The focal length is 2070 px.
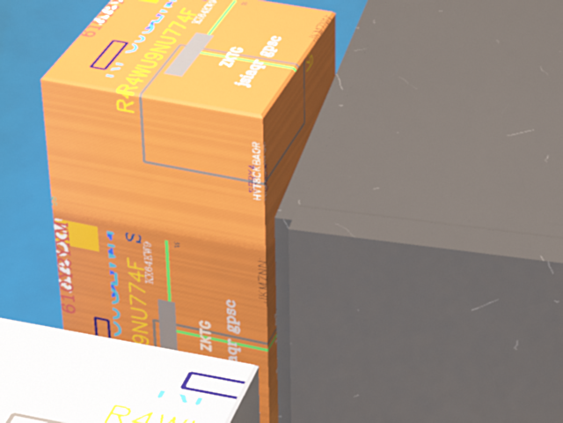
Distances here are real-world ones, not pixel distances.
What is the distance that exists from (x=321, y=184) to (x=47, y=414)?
114mm

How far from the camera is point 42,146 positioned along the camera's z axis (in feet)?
8.53

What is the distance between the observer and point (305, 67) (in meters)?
0.62

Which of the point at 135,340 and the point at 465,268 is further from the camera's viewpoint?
the point at 135,340

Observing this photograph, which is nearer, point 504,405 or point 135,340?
point 504,405

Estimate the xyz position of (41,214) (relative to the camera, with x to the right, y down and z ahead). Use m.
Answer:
(-0.287, 0.004, 2.474)

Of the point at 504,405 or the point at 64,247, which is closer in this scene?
the point at 504,405

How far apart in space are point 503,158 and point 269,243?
22.7 cm

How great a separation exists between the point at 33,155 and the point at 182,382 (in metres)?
2.12

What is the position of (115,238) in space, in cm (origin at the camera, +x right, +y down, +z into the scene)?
(-5.1, 0.8, 63.4)

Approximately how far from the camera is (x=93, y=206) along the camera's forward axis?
0.63 m

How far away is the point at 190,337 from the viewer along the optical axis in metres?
0.65

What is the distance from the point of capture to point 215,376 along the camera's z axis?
1.584 feet

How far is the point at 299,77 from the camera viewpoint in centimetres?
61.7

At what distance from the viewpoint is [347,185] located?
1.281 ft

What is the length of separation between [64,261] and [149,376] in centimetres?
16.9

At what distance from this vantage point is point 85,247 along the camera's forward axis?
640 mm

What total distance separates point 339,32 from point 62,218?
2.22 m

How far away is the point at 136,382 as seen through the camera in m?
0.48

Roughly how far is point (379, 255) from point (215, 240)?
9.74 inches

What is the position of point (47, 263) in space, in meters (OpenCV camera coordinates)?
(-0.270, 0.060, 2.391)
